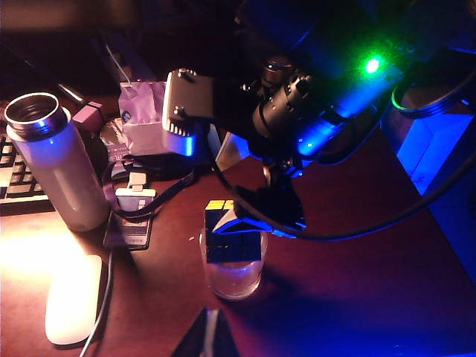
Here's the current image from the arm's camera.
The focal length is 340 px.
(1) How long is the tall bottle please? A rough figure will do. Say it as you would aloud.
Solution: twenty centimetres
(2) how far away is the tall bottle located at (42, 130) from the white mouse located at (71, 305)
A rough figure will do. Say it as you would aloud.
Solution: twenty-one centimetres
